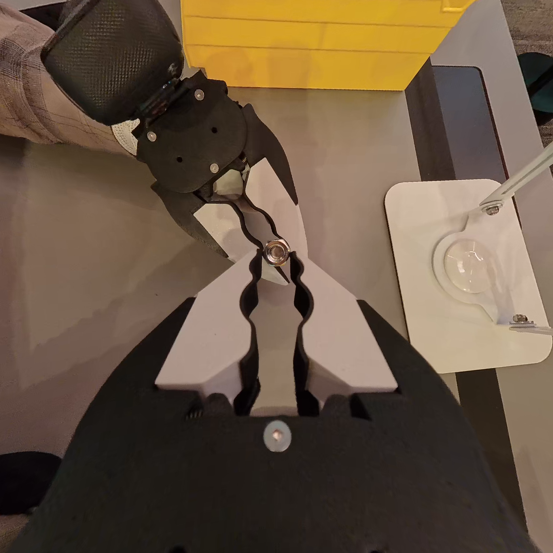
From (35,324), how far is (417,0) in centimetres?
49.4

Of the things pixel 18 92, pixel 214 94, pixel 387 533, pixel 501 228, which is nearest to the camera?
pixel 387 533

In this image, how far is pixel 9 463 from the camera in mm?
204

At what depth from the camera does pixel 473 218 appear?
284mm

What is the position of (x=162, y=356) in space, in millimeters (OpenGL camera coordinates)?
(-35, -24, -71)

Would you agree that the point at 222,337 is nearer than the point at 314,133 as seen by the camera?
Yes

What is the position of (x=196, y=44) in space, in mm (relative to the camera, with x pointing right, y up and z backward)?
(-87, 254, -254)

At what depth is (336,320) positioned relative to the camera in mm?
85

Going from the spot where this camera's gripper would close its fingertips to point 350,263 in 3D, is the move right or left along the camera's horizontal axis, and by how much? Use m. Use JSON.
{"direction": "right", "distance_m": 0.087}

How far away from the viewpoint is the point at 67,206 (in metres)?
0.264

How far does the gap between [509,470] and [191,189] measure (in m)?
0.406

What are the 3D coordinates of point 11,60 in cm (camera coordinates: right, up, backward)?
(-22.2, 18.1, -19.4)

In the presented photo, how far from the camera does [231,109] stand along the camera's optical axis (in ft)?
0.491

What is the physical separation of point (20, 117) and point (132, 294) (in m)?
0.194

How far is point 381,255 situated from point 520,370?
0.198 metres

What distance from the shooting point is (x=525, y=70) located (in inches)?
46.94

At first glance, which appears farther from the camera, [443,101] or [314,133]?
[443,101]

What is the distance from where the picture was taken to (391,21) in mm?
237

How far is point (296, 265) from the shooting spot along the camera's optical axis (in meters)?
0.121

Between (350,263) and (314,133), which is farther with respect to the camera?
(314,133)

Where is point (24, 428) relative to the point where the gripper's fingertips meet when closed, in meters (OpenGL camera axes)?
(-0.241, -0.160, -0.069)

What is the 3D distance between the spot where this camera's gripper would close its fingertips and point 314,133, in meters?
0.233

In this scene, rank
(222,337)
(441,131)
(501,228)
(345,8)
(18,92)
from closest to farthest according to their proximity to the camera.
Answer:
(222,337) < (18,92) < (345,8) < (501,228) < (441,131)

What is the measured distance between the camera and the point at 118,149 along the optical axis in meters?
0.235

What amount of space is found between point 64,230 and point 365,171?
1.186 ft

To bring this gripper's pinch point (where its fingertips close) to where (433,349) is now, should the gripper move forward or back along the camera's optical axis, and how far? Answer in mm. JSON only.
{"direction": "forward", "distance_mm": 103}

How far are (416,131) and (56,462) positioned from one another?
545 millimetres
